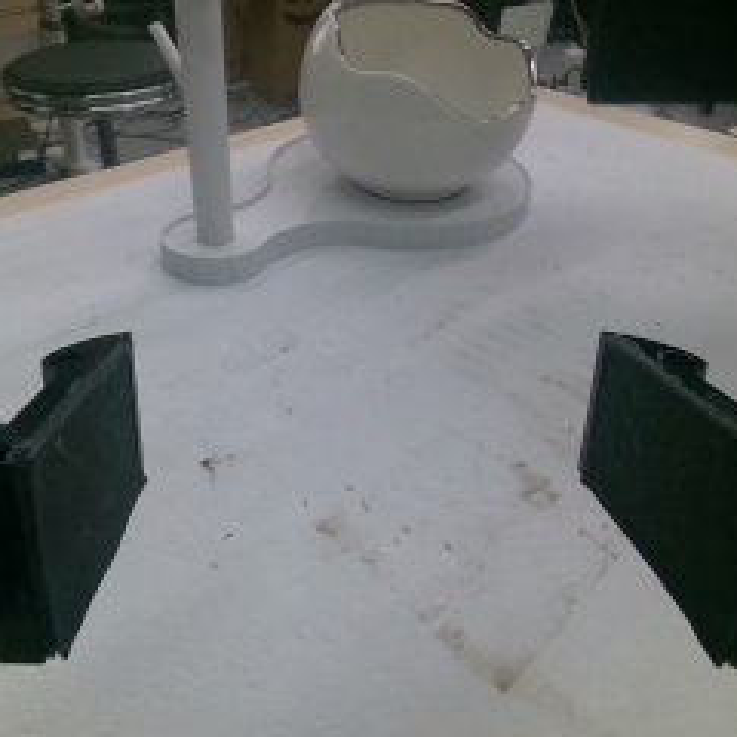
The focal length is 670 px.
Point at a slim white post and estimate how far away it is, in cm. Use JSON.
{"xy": [216, 176], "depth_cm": 32.9}
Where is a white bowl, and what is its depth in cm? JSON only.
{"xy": [419, 59], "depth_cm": 41.2}
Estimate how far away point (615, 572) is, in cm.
20.9
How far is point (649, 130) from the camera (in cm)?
55.8
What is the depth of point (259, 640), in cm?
18.9
